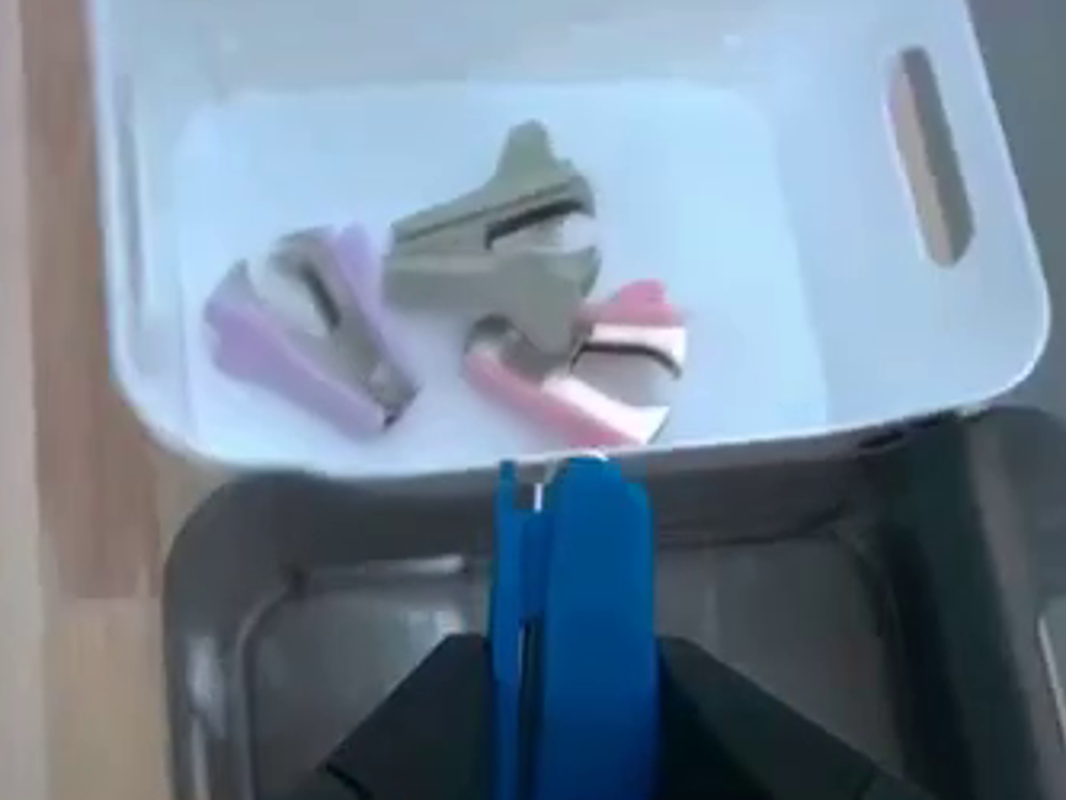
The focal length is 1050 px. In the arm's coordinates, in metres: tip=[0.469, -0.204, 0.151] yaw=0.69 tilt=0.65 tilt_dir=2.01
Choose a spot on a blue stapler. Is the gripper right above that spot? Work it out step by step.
Blue stapler: pixel (571, 689)
Spot straight below the gripper: (571, 677)
Offset right in the image ≈ -0.004 m
Offset up in the image ≈ -0.002 m
Image right, in the arm's axes = (cos(yaw), sin(yaw)) = (cos(0.69), sin(0.69)) = (0.771, 0.637)
Image up, in the arm's axes = (-sin(yaw), cos(yaw)) = (-0.637, 0.771)
Move = offset right × image right + offset up × image up = -0.004 × (0.771, 0.637) + (-0.002) × (-0.637, 0.771) = (-0.002, -0.004) m
Goal = tip + move = (0.469, -0.204) + (-0.002, -0.004) = (0.467, -0.208) m
Length of the move = √((-0.002)² + (-0.004)²) = 0.004 m
Lined up (within 0.02 m)? 0.004 < 0.02, so yes
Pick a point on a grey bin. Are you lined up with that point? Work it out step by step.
Grey bin: pixel (981, 612)
Spot straight below the gripper: (571, 677)
Offset right in the image ≈ 0.147 m
Offset up in the image ≈ 0.032 m
Image right, in the arm's axes = (cos(yaw), sin(yaw)) = (cos(0.69), sin(0.69)) = (0.771, 0.637)
Image up, in the arm's axes = (-sin(yaw), cos(yaw)) = (-0.637, 0.771)
Move = offset right × image right + offset up × image up = 0.147 × (0.771, 0.637) + 0.032 × (-0.637, 0.771) = (0.093, 0.118) m
Goal = tip + move = (0.469, -0.204) + (0.093, 0.118) = (0.562, -0.086) m
Length of the move = √(0.093² + 0.118²) = 0.150 m
Lined up (within 0.02 m)? 0.150 ≥ 0.02, so no
